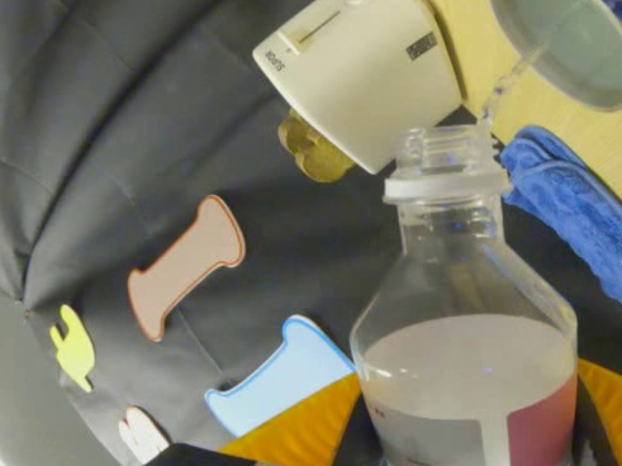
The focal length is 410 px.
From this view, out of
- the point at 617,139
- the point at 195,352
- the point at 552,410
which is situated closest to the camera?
the point at 552,410

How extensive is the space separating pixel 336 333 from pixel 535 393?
1.600ft

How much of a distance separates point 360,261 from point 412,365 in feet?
1.51

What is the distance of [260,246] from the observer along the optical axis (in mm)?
621

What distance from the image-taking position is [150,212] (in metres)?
0.75

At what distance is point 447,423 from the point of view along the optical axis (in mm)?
82

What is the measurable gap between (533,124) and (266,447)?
1.284 ft

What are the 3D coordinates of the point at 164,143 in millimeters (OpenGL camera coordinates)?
(-236, 142, -586)

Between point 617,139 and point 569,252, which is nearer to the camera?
point 617,139

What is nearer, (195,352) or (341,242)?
(341,242)

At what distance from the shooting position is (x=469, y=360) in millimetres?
81

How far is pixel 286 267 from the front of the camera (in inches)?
23.45

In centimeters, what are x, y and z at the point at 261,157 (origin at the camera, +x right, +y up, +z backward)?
(-8.2, 12.9, -62.8)

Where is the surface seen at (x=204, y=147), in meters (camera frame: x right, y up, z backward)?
(-0.179, 0.146, -0.628)

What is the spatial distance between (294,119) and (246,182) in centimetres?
23.2

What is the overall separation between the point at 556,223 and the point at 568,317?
40.4 centimetres

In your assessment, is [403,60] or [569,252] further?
[569,252]

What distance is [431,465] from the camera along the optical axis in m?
0.09

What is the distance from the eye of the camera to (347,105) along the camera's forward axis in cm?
37.8

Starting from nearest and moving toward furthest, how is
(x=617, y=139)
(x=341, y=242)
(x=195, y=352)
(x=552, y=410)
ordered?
(x=552, y=410)
(x=617, y=139)
(x=341, y=242)
(x=195, y=352)

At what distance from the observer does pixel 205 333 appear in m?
0.66

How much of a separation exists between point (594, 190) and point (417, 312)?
0.32 m

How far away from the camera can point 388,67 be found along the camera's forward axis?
1.144 ft
